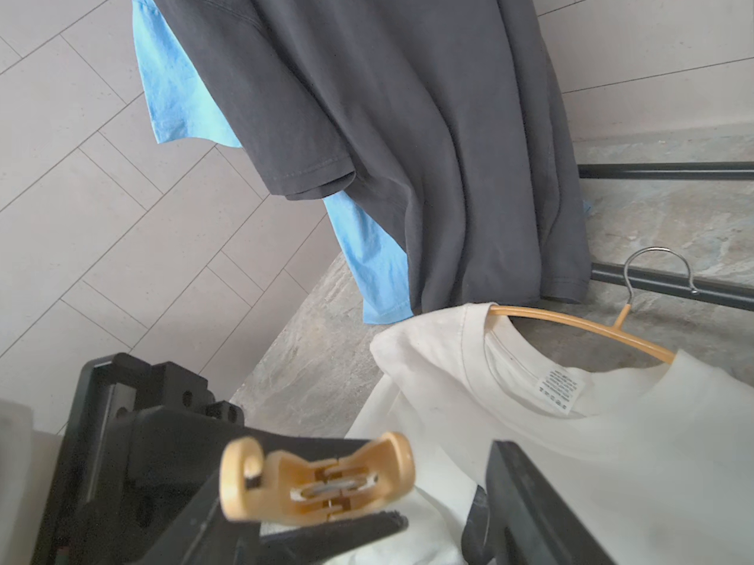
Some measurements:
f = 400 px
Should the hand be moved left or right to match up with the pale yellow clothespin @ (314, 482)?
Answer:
left
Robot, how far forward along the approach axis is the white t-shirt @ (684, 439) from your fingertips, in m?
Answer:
0.106
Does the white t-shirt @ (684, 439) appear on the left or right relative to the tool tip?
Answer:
right
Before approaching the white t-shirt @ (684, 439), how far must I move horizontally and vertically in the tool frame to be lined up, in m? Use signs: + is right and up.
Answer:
[0.192, -0.130]
